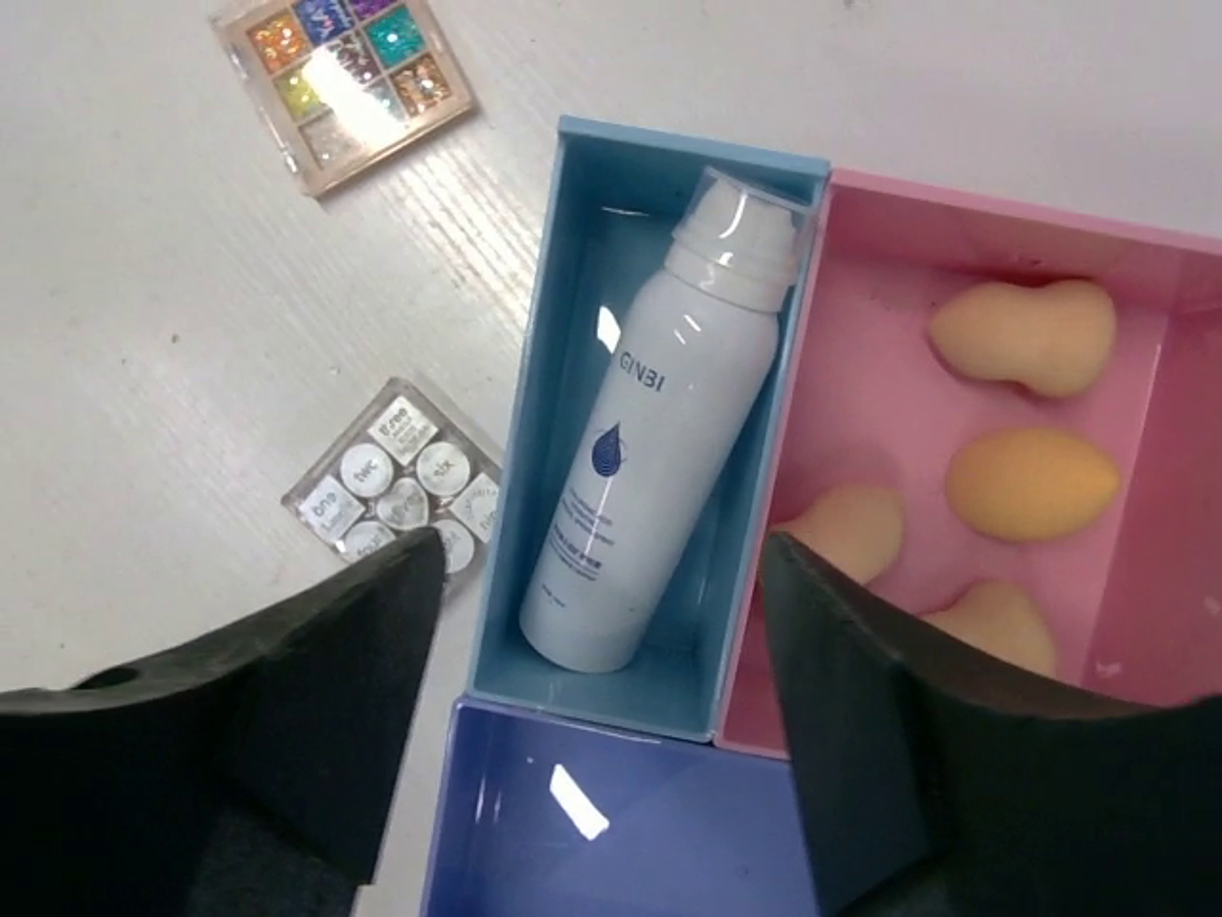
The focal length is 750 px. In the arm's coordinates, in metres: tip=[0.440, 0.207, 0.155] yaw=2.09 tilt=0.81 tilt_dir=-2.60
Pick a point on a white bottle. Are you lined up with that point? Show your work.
White bottle: at (655, 440)
Spot straight below the gripper: (613, 504)
Gap right in the picture ≈ 0.012 m
Gap up in the picture ≈ 0.019 m
Picture right, in the arm's axes = (cos(yaw), sin(yaw)) = (cos(2.09), sin(2.09)) = (-0.496, 0.868)
Picture up, in the arm's axes = (-sin(yaw), cos(yaw)) = (-0.868, -0.496)
Move = gap right × picture right + gap up × picture up = 0.012 × (-0.496, 0.868) + 0.019 × (-0.868, -0.496) = (-0.022, 0.001) m
Target = tip + move = (0.440, 0.207) + (-0.022, 0.001) = (0.418, 0.208) m
Distance to move = √((-0.022)² + 0.001²) = 0.022 m
Lined up (within 0.02 m)? 0.022 ≥ 0.02, so no
